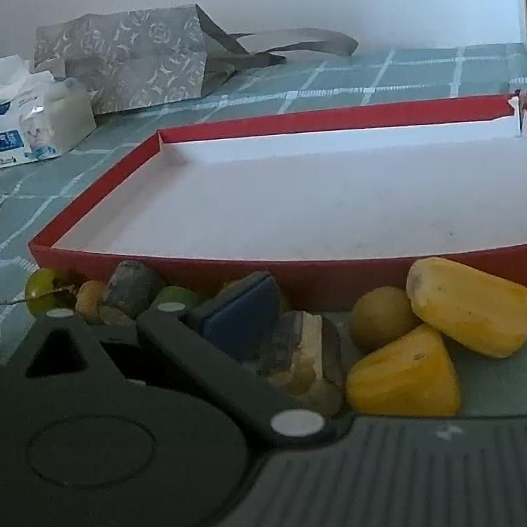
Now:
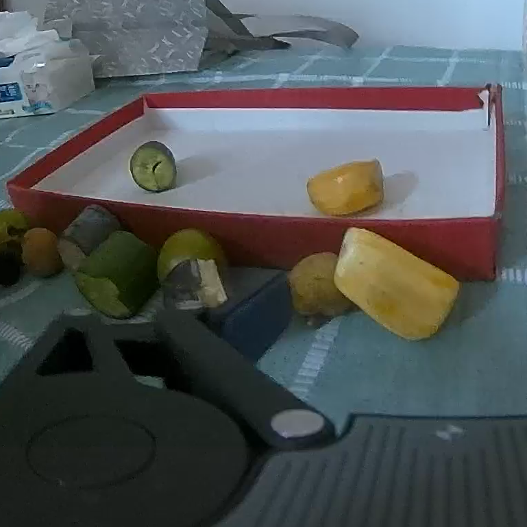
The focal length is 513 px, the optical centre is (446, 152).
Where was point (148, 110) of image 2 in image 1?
[164, 146]
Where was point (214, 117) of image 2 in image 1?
[233, 146]
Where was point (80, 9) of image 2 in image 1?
[71, 45]
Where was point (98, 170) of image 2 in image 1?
[120, 215]
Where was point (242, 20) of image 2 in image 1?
[237, 39]
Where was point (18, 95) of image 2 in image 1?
[18, 142]
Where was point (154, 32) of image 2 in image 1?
[151, 62]
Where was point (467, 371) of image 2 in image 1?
out of view
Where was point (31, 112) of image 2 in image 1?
[35, 158]
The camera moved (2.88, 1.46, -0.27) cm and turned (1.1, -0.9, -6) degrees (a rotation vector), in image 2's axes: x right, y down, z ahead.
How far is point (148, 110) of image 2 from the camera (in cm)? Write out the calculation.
Match in image 1: (164, 146)
Lens distortion: too large to triangulate
Estimated depth ≈ 41.1 cm
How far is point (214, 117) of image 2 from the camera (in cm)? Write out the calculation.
Match in image 1: (233, 146)
Lens distortion: too large to triangulate
Estimated depth ≈ 41.2 cm
